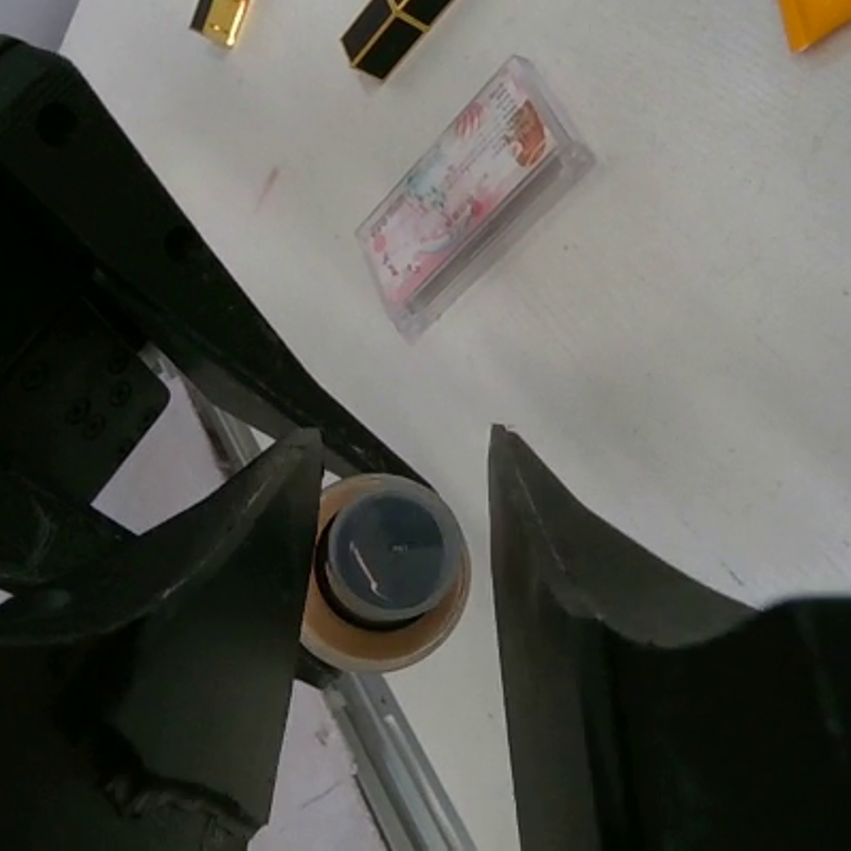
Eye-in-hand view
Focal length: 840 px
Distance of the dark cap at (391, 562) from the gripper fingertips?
0.8in away.
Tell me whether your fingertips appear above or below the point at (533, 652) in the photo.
The fingertips appear above the point at (533, 652) in the photo.
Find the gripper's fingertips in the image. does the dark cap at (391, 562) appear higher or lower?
The dark cap at (391, 562) is lower in the image.
